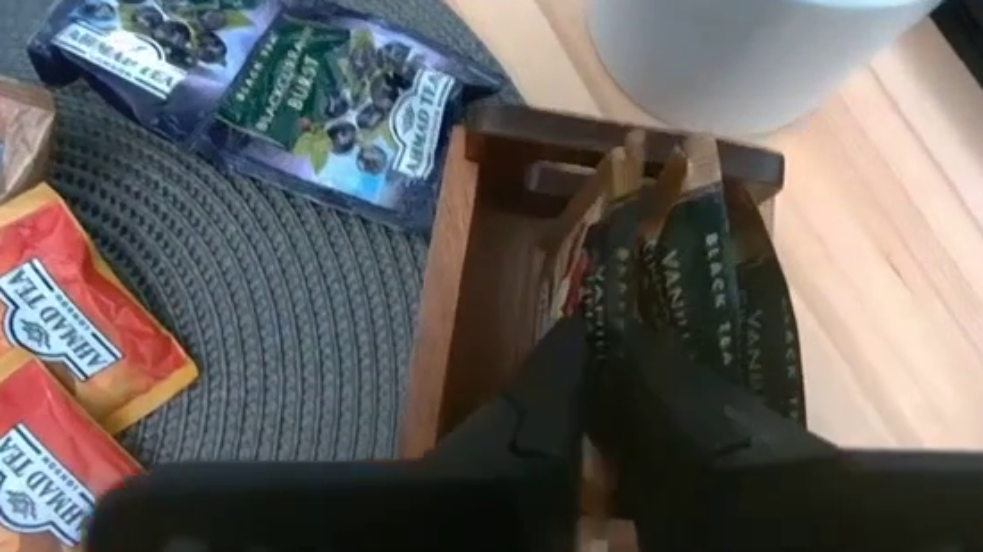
The gap from the gripper tips to the brown sachet at (18, 111) is around 16.3 cm.
Measured from the fingertips, the dark sachet at (161, 16) is 16.9 cm away.
